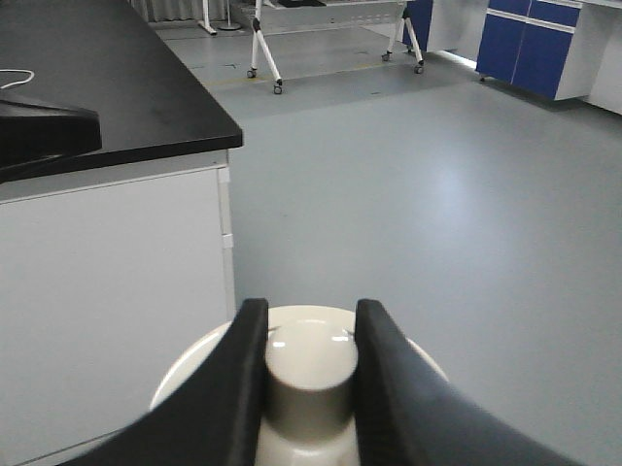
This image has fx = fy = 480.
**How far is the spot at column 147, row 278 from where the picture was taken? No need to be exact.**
Seen from the camera, the spot at column 147, row 278 lies at a depth of 908 mm.

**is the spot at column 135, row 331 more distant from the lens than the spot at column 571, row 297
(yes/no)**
no

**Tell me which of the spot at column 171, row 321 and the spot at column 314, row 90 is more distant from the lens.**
Of the spot at column 171, row 321 and the spot at column 314, row 90, the more distant from the viewpoint is the spot at column 314, row 90.

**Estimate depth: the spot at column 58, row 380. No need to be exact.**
The distance from the camera to the spot at column 58, row 380 is 940 mm.

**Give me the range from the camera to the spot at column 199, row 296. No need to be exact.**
Seen from the camera, the spot at column 199, row 296 lies at a depth of 989 mm.

